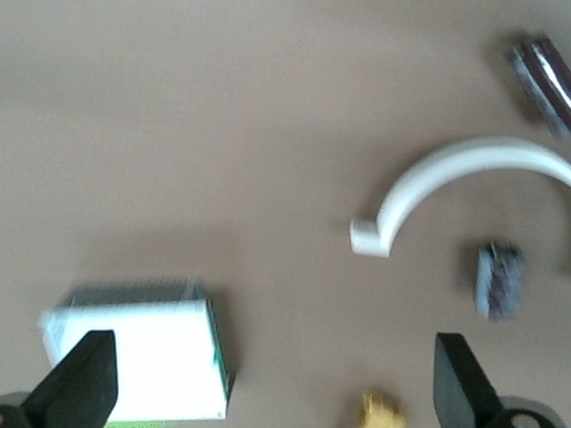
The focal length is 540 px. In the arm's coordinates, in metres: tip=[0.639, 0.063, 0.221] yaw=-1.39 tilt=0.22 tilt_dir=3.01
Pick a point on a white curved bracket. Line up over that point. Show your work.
White curved bracket: at (458, 159)
Where the gripper would land: (316, 149)
Offset right in the image ≈ 0.095 m
Offset up in the image ≈ -0.001 m
Image right, in the arm's axes = (cos(yaw), sin(yaw)) = (cos(-1.39), sin(-1.39)) = (0.180, -0.984)
Image up, in the arm's axes = (-sin(yaw), cos(yaw)) = (0.984, 0.180)
Move = offset right × image right + offset up × image up = 0.095 × (0.180, -0.984) + (-0.001) × (0.984, 0.180) = (0.016, -0.094) m
Goal = tip + move = (0.639, 0.063) + (0.016, -0.094) = (0.655, -0.031) m
Length of the move = √(0.016² + (-0.094)²) = 0.095 m
Lined up to begin with (within 0.02 m)? 0.095 ≥ 0.02, so no
